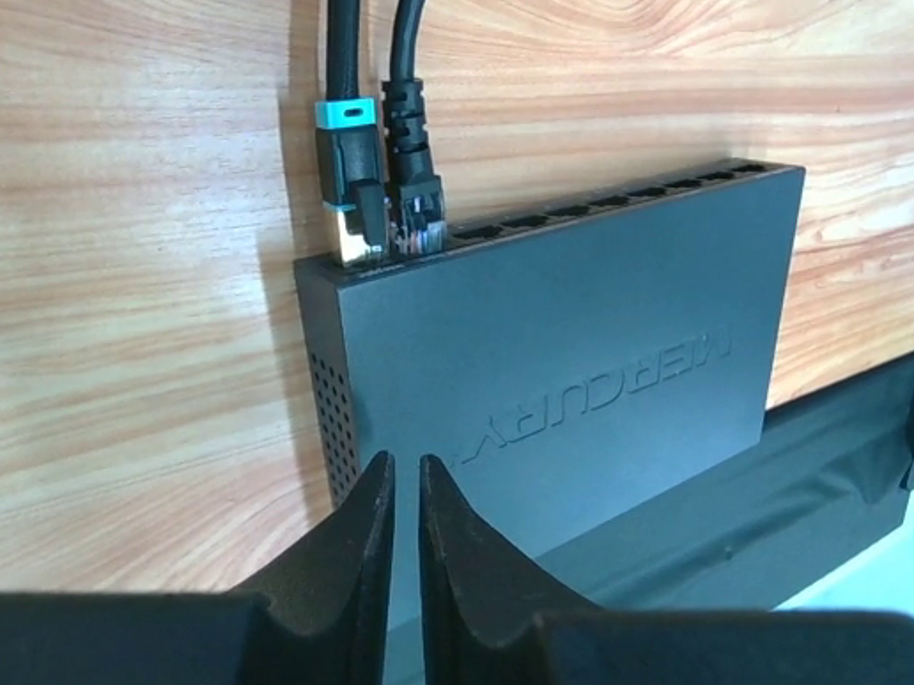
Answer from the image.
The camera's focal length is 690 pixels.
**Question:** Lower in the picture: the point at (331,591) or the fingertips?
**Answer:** In the picture, the point at (331,591) appears lower than the fingertips.

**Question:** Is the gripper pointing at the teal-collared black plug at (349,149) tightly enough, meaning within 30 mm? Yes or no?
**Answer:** no

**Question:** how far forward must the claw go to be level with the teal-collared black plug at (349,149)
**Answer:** That'd be 0.046 m.

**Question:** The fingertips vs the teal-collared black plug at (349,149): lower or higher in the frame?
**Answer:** In the frame, the fingertips appear lower than the teal-collared black plug at (349,149).

